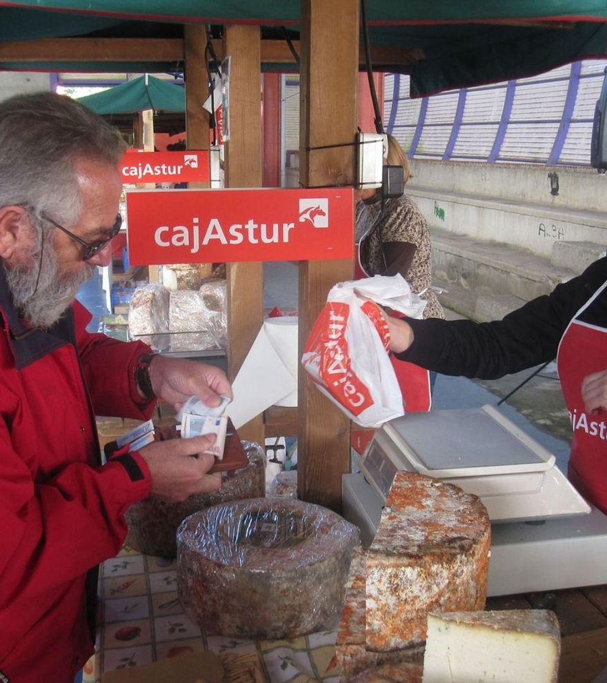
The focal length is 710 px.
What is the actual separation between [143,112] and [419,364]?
321 inches

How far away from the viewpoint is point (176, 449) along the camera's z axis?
1.28m

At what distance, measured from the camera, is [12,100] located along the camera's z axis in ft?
3.90

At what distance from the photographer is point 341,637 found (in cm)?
97

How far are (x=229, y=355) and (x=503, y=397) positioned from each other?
9.75ft

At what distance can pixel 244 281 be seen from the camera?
3016 mm

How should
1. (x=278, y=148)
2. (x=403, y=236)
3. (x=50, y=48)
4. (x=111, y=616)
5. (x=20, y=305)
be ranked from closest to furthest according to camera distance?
(x=20, y=305)
(x=111, y=616)
(x=403, y=236)
(x=50, y=48)
(x=278, y=148)

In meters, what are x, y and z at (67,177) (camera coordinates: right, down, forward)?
(-0.38, -0.27, 1.16)

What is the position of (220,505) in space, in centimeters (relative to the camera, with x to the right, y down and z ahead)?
(-18, 35, 152)

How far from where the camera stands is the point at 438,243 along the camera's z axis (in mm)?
9086

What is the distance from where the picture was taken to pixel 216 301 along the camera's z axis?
4.15 m

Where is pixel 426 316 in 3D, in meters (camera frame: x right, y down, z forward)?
(0.57, -0.12, 3.26)

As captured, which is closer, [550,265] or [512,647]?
[512,647]

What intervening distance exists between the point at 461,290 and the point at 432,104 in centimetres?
544

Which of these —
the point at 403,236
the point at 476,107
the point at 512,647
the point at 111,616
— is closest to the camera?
the point at 512,647

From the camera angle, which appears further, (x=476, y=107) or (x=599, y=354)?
(x=476, y=107)

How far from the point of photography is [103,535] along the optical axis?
3.82 feet

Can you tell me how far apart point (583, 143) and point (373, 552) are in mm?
8254

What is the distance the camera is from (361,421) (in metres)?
1.54

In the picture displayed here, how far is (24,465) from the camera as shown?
111 centimetres

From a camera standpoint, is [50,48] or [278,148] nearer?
[50,48]

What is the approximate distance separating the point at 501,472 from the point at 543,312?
0.67 m

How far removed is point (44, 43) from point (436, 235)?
245 inches
